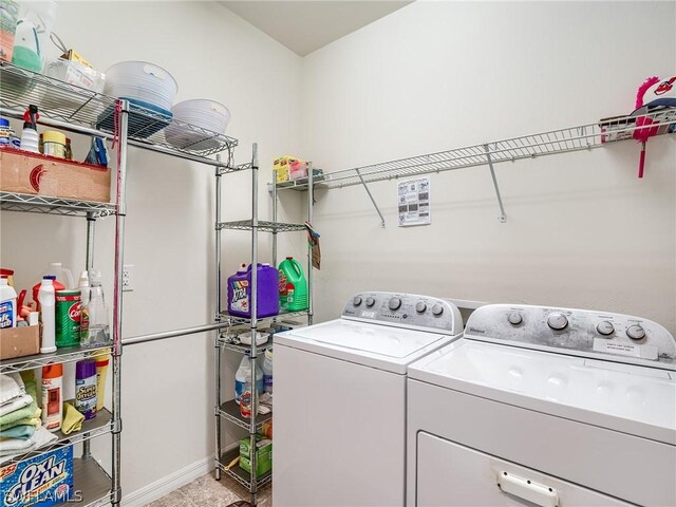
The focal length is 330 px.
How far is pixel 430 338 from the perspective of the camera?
1441mm

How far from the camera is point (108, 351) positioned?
128 centimetres

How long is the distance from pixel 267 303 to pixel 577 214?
5.23ft

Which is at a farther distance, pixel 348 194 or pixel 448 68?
pixel 348 194

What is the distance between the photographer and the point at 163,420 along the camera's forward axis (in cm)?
181

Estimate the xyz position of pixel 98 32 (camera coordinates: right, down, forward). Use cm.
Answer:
(-114, -105, 158)

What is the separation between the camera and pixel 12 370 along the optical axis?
1050 mm

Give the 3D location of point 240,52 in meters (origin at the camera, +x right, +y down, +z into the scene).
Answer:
(-0.65, -1.33, 2.20)

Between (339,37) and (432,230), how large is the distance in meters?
1.59

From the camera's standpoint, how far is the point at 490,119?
1741mm

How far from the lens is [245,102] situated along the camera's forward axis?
2.24 m

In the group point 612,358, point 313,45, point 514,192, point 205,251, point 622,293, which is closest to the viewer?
point 612,358

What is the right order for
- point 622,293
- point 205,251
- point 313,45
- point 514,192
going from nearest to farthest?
1. point 622,293
2. point 514,192
3. point 205,251
4. point 313,45

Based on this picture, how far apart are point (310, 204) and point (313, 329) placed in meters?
0.90

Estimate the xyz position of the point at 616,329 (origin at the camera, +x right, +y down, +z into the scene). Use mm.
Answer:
(978, 265, 1172)

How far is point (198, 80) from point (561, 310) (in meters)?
2.21

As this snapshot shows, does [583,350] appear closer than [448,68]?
Yes

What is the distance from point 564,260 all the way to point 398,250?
0.86 metres

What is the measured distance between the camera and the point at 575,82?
4.96 ft

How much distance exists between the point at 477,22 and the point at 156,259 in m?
2.14

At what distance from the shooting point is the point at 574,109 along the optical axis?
151cm

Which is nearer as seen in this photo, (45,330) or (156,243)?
(45,330)

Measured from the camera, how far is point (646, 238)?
1.35 meters
